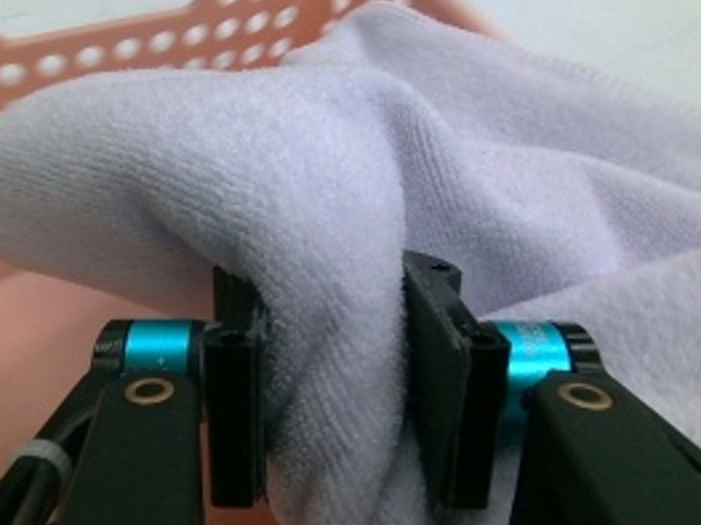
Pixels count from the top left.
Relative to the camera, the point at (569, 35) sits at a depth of 38.9 centimetres.
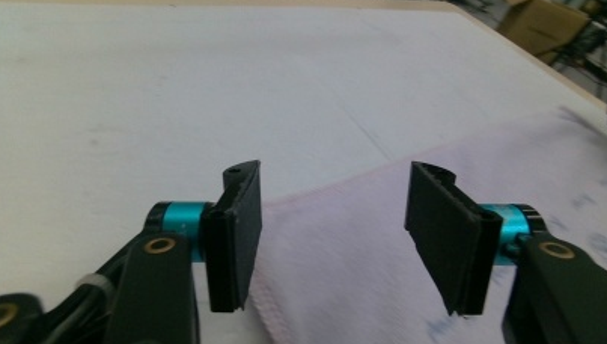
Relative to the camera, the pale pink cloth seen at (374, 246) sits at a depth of 15.7 centimetres.
